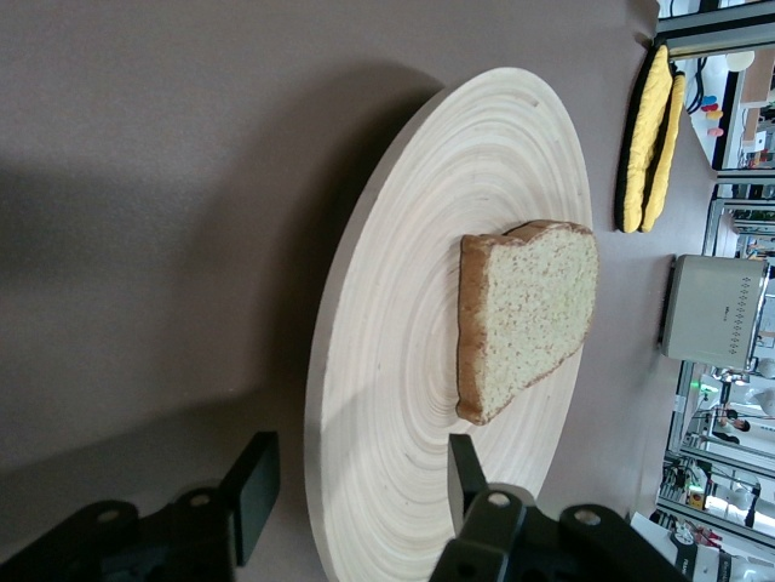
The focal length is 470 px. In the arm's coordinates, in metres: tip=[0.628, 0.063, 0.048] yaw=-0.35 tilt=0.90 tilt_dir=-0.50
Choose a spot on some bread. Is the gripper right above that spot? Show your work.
Bread: pixel (528, 279)
Spot straight below the gripper: (335, 461)
Error right in the image ≈ 0.174 m
Error up in the image ≈ 0.043 m
Image right, in the arm's axes = (cos(yaw), sin(yaw)) = (cos(-0.35), sin(-0.35)) = (0.939, -0.343)
Image up, in the arm's axes = (-sin(yaw), cos(yaw)) = (0.343, 0.939)
Move = error right × image right + error up × image up = 0.174 × (0.939, -0.343) + 0.043 × (0.343, 0.939) = (0.178, -0.019) m
Goal = tip + move = (0.628, 0.063) + (0.178, -0.019) = (0.806, 0.044) m
Length of the move = √(0.178² + (-0.019)²) = 0.179 m
Lined up (within 0.02 m)? 0.179 ≥ 0.02, so no
